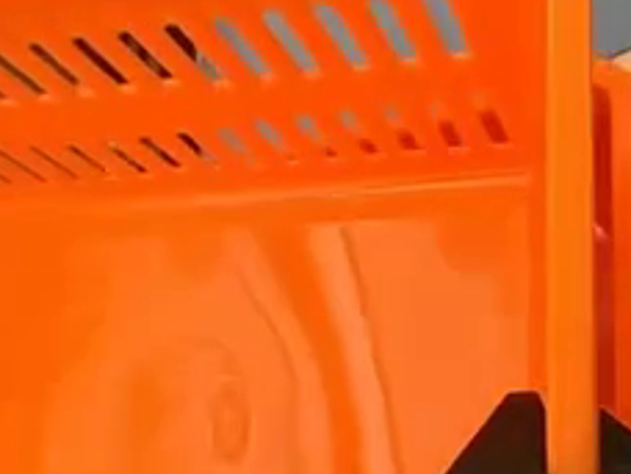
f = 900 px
range to pixel (532,95) (mm)	143
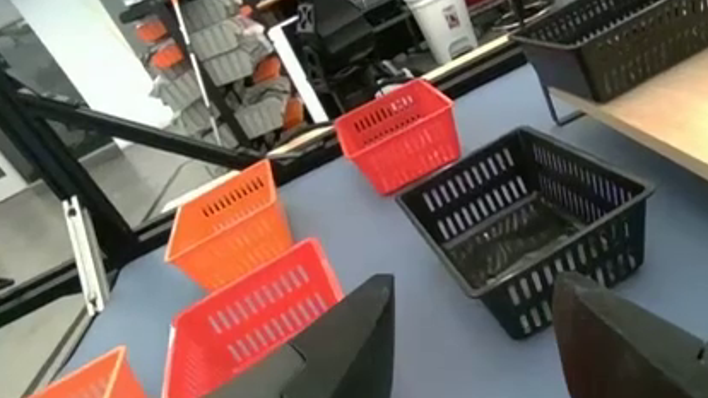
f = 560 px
range to pixel (430,381) (mm)	305
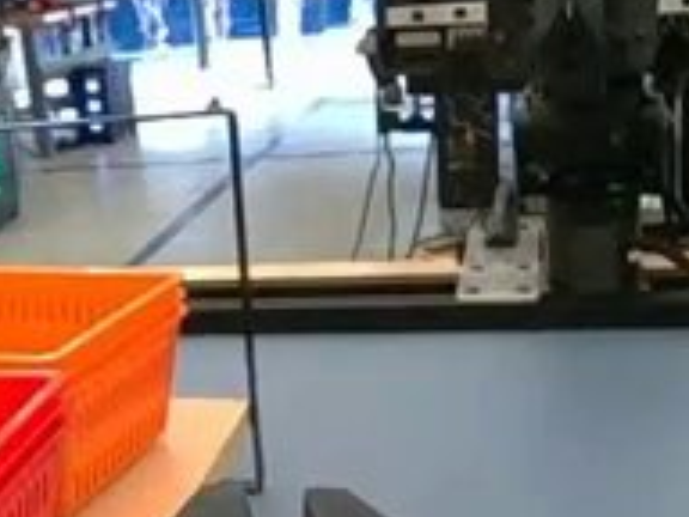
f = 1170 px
range to pixel (281,105) (mm)	5186
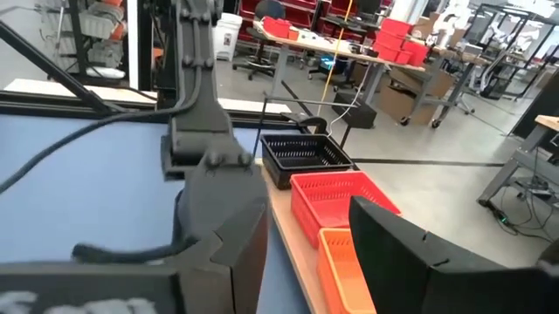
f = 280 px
range to pixel (106,48) (mm)	2468
